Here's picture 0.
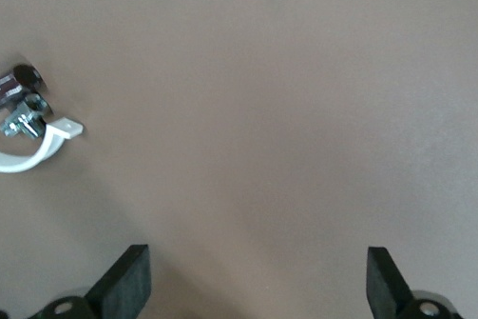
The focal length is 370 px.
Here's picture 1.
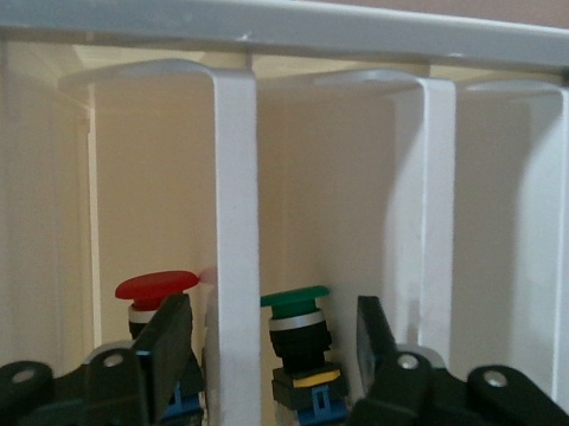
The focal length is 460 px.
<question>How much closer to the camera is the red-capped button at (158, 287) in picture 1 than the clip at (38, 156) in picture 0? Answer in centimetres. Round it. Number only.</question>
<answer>20</answer>
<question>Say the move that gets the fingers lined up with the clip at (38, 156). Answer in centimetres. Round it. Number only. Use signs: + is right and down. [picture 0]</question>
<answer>(-26, -1)</answer>
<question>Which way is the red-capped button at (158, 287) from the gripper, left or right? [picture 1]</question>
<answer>left</answer>
